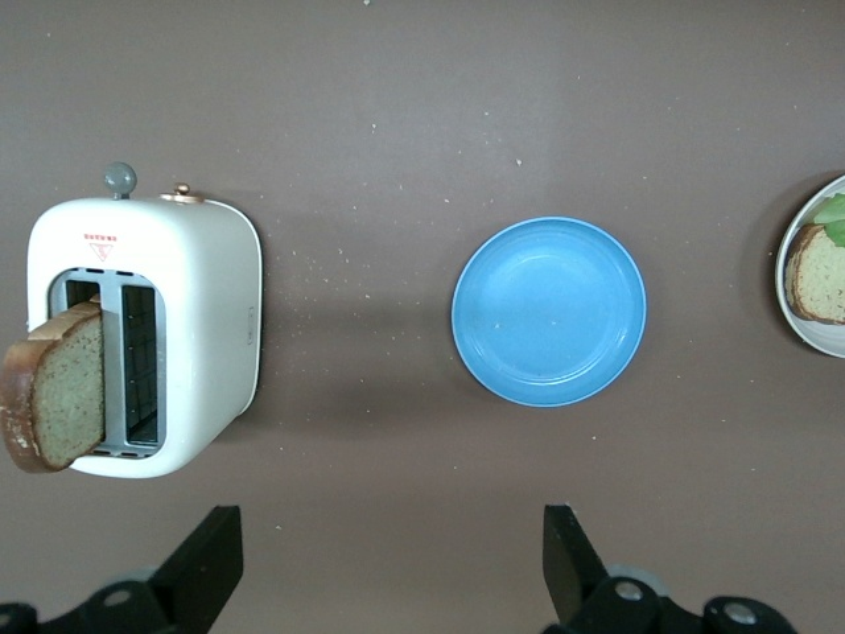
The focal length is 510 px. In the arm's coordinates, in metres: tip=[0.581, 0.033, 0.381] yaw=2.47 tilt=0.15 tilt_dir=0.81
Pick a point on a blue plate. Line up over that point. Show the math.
Blue plate: pixel (549, 296)
Going straight down, the gripper lands at: (421, 295)
Error right in the image ≈ 0.134 m
Error up in the image ≈ -0.001 m
Image right, in the arm's axes = (cos(yaw), sin(yaw)) = (cos(2.47), sin(2.47)) = (-0.783, 0.622)
Image up, in the arm's axes = (-sin(yaw), cos(yaw)) = (-0.622, -0.783)
Move = error right × image right + error up × image up = 0.134 × (-0.783, 0.622) + (-0.001) × (-0.622, -0.783) = (-0.104, 0.084) m
New position = tip + move = (0.581, 0.033) + (-0.104, 0.084) = (0.477, 0.117) m
Length of the move = √((-0.104)² + 0.084²) = 0.134 m
Already lined up (within 0.02 m)? 0.134 ≥ 0.02, so no
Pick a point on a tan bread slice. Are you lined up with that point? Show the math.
Tan bread slice: pixel (50, 379)
Going straight down, the gripper lands at: (421, 295)
Error right in the image ≈ -0.241 m
Error up in the image ≈ -0.012 m
Image right, in the arm's axes = (cos(yaw), sin(yaw)) = (cos(2.47), sin(2.47)) = (-0.783, 0.622)
Image up, in the arm's axes = (-sin(yaw), cos(yaw)) = (-0.622, -0.783)
Move = error right × image right + error up × image up = -0.241 × (-0.783, 0.622) + (-0.012) × (-0.622, -0.783) = (0.196, -0.141) m
New position = tip + move = (0.581, 0.033) + (0.196, -0.141) = (0.777, -0.108) m
Length of the move = √(0.196² + (-0.141)²) = 0.241 m
Lined up (within 0.02 m)? 0.241 ≥ 0.02, so no
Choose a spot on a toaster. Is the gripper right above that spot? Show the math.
Toaster: pixel (172, 260)
Going straight down, the gripper lands at: (421, 295)
Error right in the image ≈ -0.180 m
Error up in the image ≈ 0.059 m
Image right, in the arm's axes = (cos(yaw), sin(yaw)) = (cos(2.47), sin(2.47)) = (-0.783, 0.622)
Image up, in the arm's axes = (-sin(yaw), cos(yaw)) = (-0.622, -0.783)
Move = error right × image right + error up × image up = -0.180 × (-0.783, 0.622) + 0.059 × (-0.622, -0.783) = (0.104, -0.158) m
New position = tip + move = (0.581, 0.033) + (0.104, -0.158) = (0.685, -0.125) m
Length of the move = √(0.104² + (-0.158)²) = 0.189 m
Lined up (within 0.02 m)? 0.189 ≥ 0.02, so no
